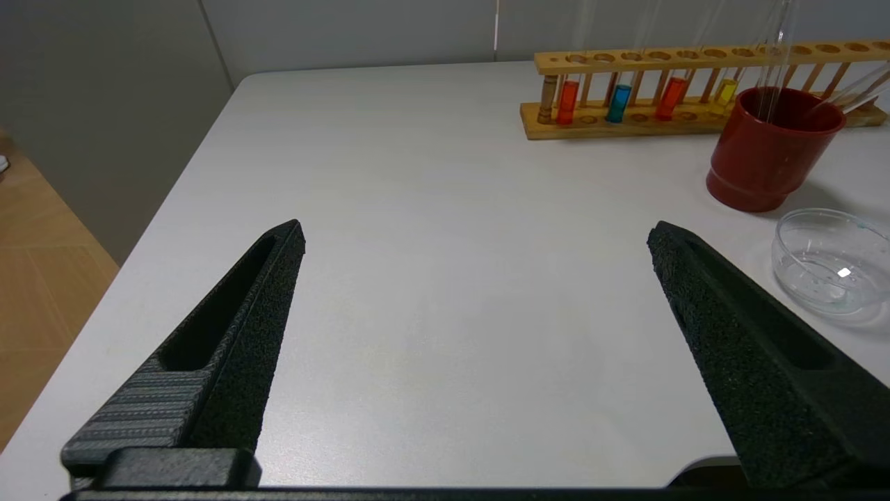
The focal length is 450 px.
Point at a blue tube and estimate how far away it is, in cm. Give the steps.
Position in the image: (622, 89)
Opposite edges: (612, 122), (624, 84)
Apparent span = sqrt((624 - 612)^2 + (122 - 84)^2) = 40 px
Real span ≈ 4.2 cm
Distance = focal length * real span / apparent span = 450 * 4.2 / 40 = 47.2 cm
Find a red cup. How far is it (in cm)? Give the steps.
Position in the image: (765, 157)
Opposite edges: (747, 211), (800, 90)
Apparent span = sqrt((800 - 747)^2 + (211 - 90)^2) = 132 px
Real span ≈ 11.5 cm
Distance = focal length * real span / apparent span = 450 * 11.5 / 132 = 39.2 cm
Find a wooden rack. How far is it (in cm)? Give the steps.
Position in the image: (588, 63)
Opposite edges: (641, 54), (645, 135)
Apparent span = sqrt((645 - 641)^2 + (135 - 54)^2) = 81 px
Real span ≈ 8.7 cm
Distance = focal length * real span / apparent span = 450 * 8.7 / 81 = 48.3 cm
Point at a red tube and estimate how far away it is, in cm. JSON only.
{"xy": [570, 88], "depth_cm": 48.0}
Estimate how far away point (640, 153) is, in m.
0.479
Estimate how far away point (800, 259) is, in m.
0.372
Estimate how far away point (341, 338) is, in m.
0.337
